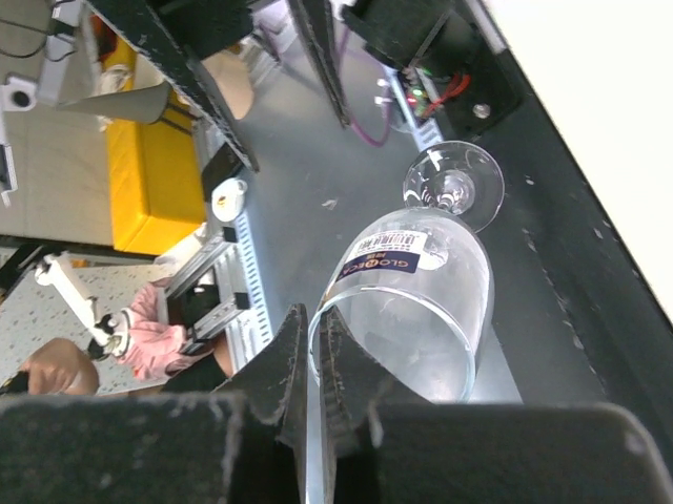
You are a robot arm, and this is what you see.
Query: Estimate how far from the lens the point at (291, 264) is. [millimetres]
Result: 666
Query: Tell me if the point at (63, 121) is nearer to the camera than 1000 mm. Reply YES or NO.
Result: NO.
Query: From where the camera stands, is the point at (195, 92) or the point at (271, 229) closer?
Result: point at (195, 92)
Query: Which lies at a shorter distance from the camera: the point at (670, 216) or the point at (308, 110)?
Result: point at (670, 216)
